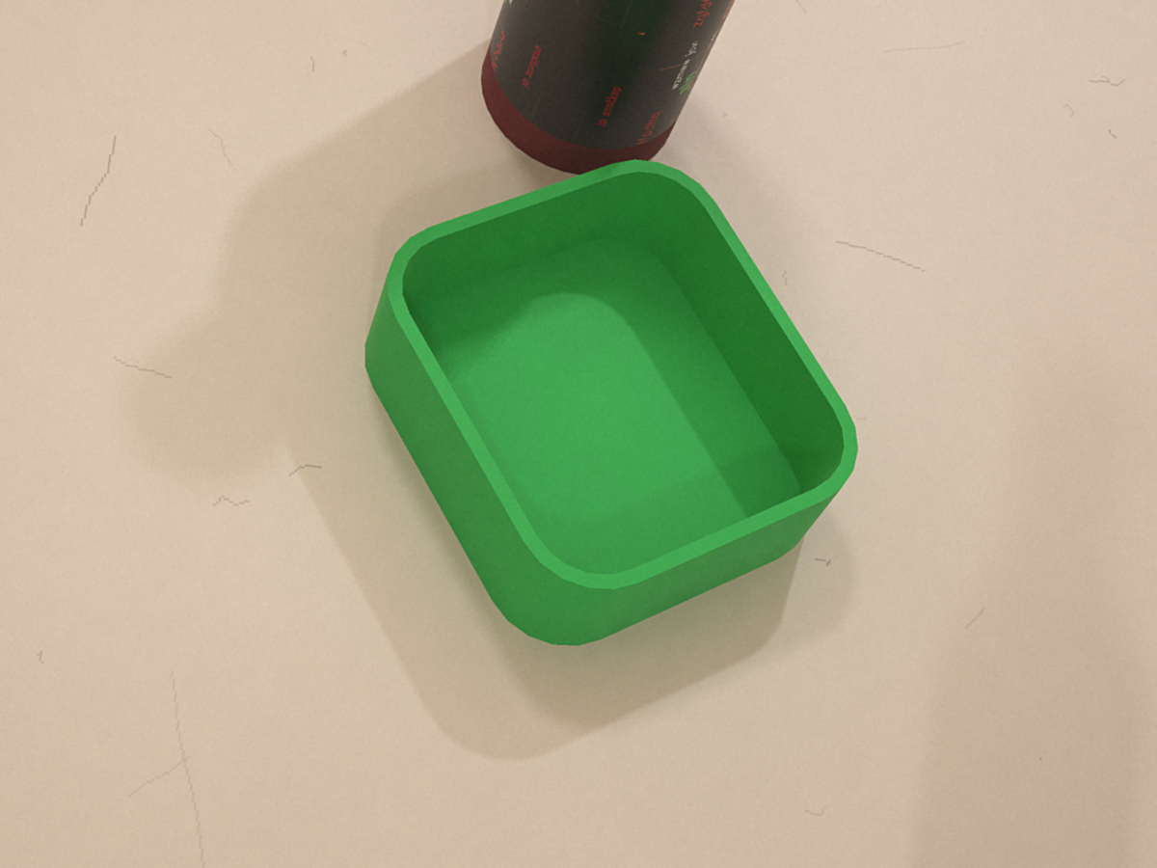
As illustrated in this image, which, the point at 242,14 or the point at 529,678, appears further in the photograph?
the point at 242,14

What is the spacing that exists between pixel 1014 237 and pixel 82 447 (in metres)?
0.310

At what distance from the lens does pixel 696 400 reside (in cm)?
64.4

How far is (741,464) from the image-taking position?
25.09 inches

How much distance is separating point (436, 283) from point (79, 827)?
7.39 inches

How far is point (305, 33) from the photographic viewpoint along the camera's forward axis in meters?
0.675

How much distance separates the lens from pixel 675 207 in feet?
2.108

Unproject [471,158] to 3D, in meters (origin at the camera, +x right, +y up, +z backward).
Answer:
(-0.033, 0.086, -0.669)

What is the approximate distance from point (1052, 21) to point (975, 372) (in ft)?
0.507

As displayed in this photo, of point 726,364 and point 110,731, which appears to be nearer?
point 110,731

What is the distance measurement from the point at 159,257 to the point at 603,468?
0.468ft

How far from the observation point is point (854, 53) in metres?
0.728

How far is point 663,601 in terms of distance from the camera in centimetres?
60.1

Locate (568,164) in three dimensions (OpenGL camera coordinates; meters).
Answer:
(-0.003, 0.084, -0.671)

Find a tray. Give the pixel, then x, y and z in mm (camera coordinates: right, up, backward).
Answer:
(605, 398), at (8, 10, -636)

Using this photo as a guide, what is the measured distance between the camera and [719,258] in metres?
0.635

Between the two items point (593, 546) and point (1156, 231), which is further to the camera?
point (1156, 231)

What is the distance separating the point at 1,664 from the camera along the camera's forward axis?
0.557 metres
